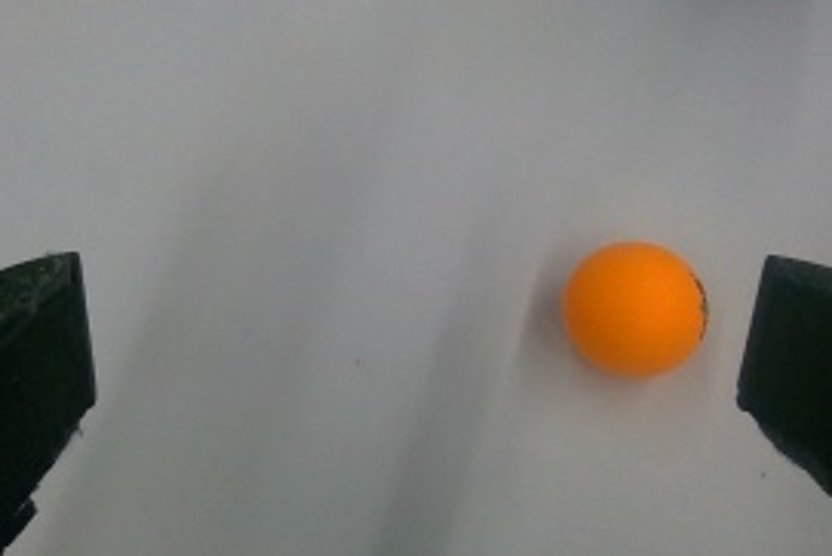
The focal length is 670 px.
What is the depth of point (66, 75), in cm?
30.9
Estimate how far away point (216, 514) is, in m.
0.220
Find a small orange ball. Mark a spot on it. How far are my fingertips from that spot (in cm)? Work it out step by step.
Where the fingertips would meet: pixel (412, 278), depth ≈ 11.4 cm
Small orange ball: pixel (633, 302), depth ≈ 18.6 cm
Ahead = object depth − fingertip depth = 18.6 − 11.4 = 7.2 cm
Right of the fingertips ≈ 6.8 cm
Down from the fingertips ≈ 1.2 cm
Total distance = √(ahead² + right² + down²) = √(7.2² + 6.8² + 1.2²) = 10.0 cm
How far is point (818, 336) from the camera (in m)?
0.069
